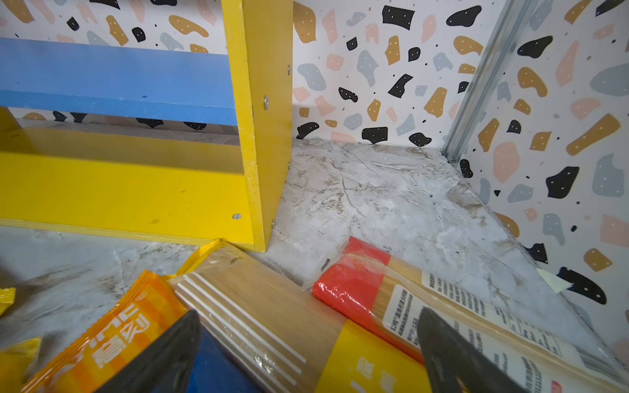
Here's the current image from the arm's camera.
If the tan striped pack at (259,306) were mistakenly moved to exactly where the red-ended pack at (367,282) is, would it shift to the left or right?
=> Right.
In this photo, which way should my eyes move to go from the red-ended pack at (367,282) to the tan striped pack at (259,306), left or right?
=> Left.
